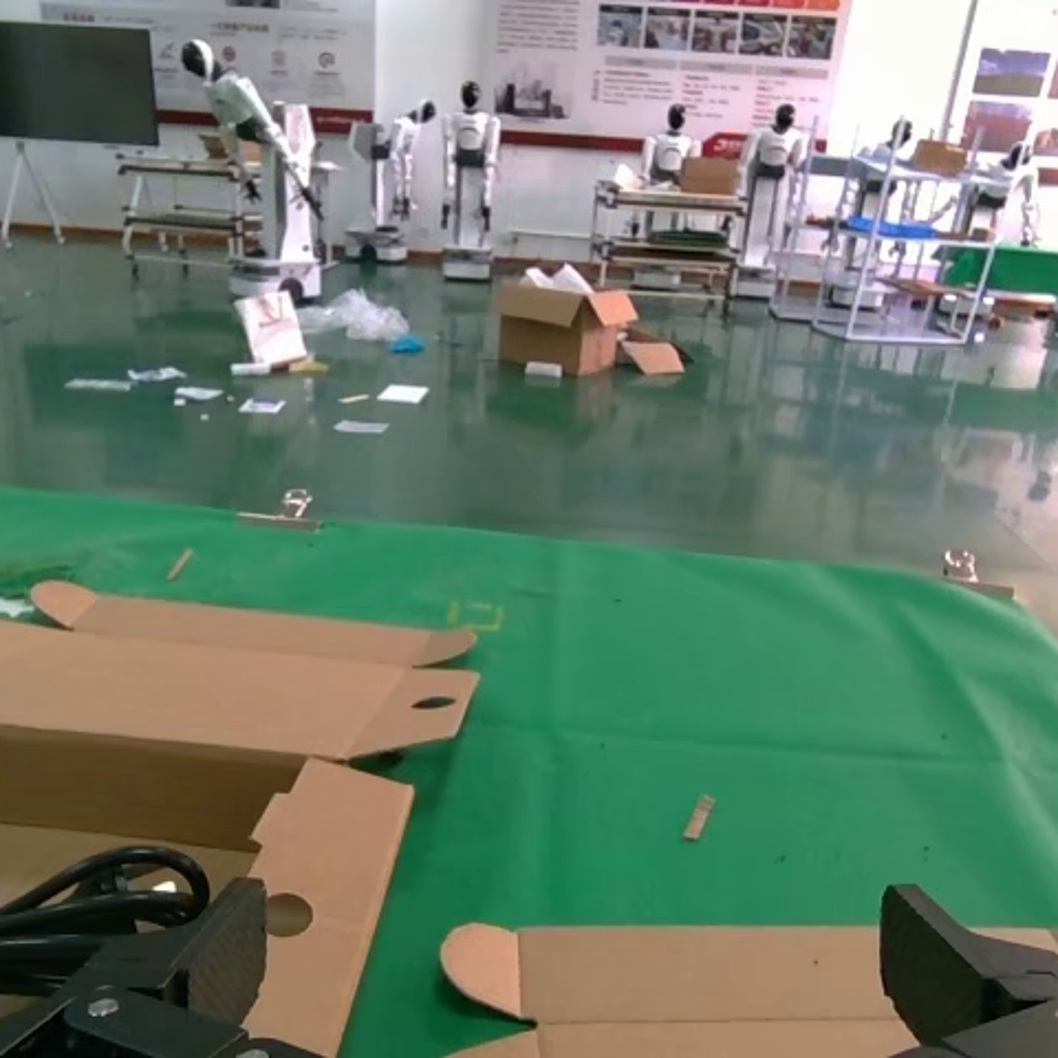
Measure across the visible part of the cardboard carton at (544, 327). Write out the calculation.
Physical size: about 57.9 cm
Opposite edges: (501, 324), (617, 334)
Size in pixels = sqrt((617 - 501)^2 + (334 - 324)^2) = 116 px
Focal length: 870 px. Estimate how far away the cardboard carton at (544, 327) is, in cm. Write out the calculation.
Depth = focal length * physical size / size in pixels = 870 * 57.9 / 116 = 434.2 cm
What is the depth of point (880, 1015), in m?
0.341
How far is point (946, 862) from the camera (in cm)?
42.8
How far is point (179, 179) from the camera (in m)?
6.062
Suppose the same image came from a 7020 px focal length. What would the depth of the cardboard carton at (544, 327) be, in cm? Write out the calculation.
Depth = focal length * physical size / size in pixels = 7020 * 57.9 / 116 = 3503.9 cm
